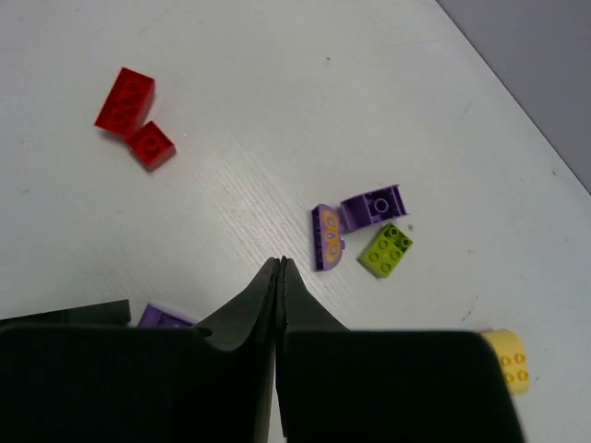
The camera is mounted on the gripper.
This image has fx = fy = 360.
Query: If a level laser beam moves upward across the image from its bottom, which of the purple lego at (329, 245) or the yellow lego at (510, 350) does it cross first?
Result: the yellow lego
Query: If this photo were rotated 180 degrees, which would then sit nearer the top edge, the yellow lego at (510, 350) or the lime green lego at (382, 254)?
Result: the yellow lego
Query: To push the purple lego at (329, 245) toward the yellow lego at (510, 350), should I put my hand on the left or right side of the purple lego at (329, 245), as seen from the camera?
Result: left
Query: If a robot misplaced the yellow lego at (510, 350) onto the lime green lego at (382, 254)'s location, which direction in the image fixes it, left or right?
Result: right
